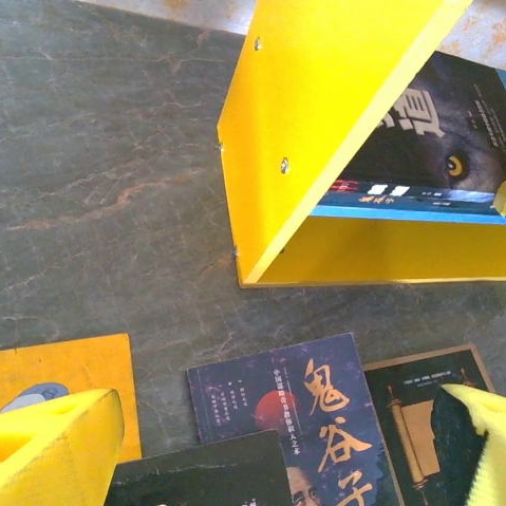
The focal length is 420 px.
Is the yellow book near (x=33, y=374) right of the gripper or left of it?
left
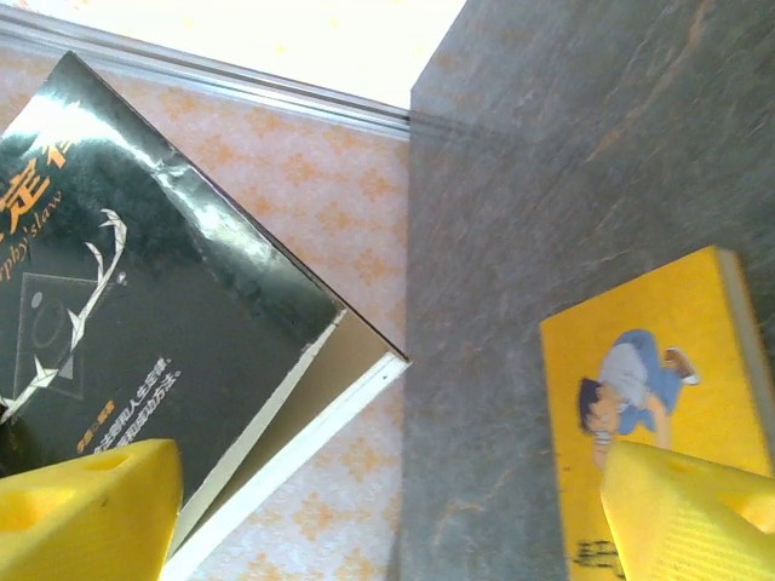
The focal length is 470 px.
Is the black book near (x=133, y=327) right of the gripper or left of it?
left
